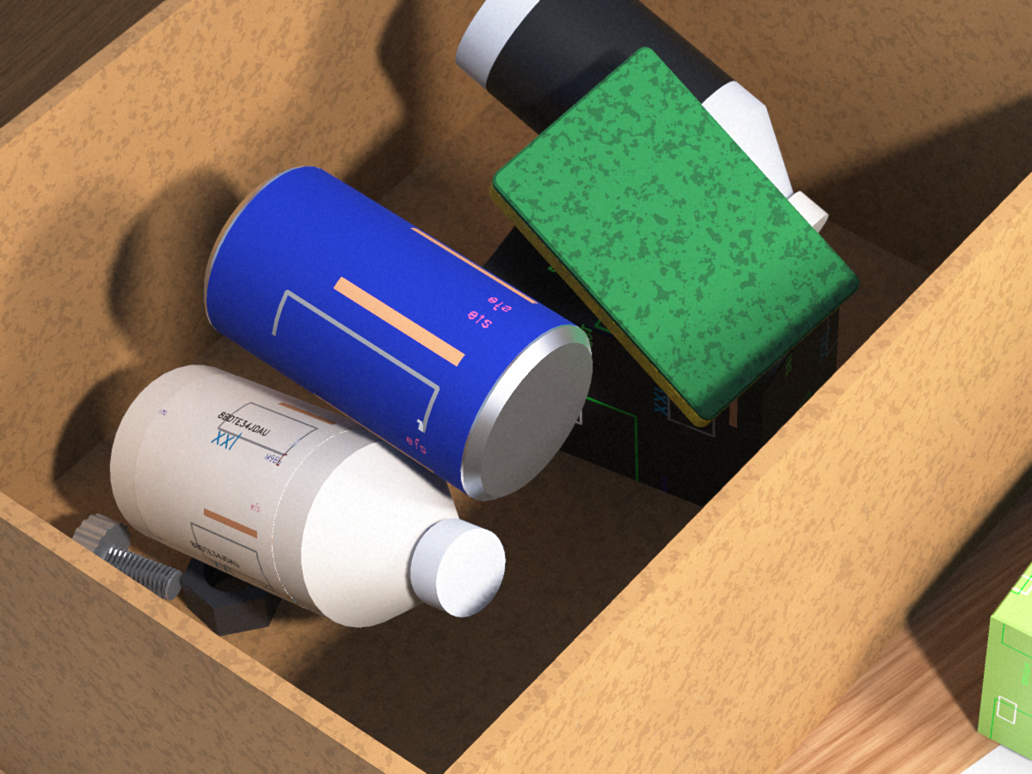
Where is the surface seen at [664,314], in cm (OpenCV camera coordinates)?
(5.1, -2.5, 106.9)

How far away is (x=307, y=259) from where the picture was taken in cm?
103.0

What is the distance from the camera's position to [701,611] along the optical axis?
966 millimetres

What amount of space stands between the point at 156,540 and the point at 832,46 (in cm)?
31.8

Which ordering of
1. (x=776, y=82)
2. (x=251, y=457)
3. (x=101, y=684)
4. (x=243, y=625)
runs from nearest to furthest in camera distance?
(x=101, y=684) → (x=251, y=457) → (x=243, y=625) → (x=776, y=82)

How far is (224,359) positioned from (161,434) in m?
0.133

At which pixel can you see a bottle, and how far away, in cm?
(296, 501), 104.0 cm

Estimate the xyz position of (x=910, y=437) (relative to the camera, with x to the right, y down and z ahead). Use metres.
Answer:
(0.131, 0.017, 1.041)

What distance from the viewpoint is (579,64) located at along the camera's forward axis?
1.112 meters

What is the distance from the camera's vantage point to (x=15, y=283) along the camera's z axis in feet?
3.637

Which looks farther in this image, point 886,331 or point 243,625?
point 243,625

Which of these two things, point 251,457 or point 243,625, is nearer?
point 251,457

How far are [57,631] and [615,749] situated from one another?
0.590ft

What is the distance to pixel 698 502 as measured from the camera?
1.162m

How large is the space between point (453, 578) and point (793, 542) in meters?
0.111

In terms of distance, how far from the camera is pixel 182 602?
3.756 feet

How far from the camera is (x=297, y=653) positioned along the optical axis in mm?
1127

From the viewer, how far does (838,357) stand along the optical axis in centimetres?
121.1
